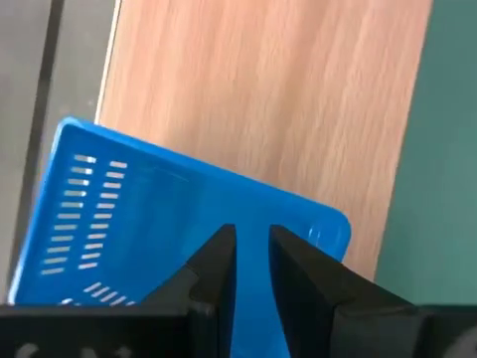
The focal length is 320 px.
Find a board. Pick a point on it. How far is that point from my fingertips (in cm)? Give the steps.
Where the fingertips would meet: at (253, 238), depth ≈ 11.0 cm
Board: at (300, 99), depth ≈ 17.3 cm
Ahead = object depth − fingertip depth = 17.3 − 11.0 = 6.3 cm
Right of the fingertips ≈ 3.1 cm
Down from the fingertips ≈ -6.3 cm
Distance = √(ahead² + right² + down²) = √(6.3² + 3.1² + (-6.3)²) = 9.4 cm
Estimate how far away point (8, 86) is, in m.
1.114
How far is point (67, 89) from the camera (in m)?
1.013
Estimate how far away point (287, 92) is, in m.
0.175
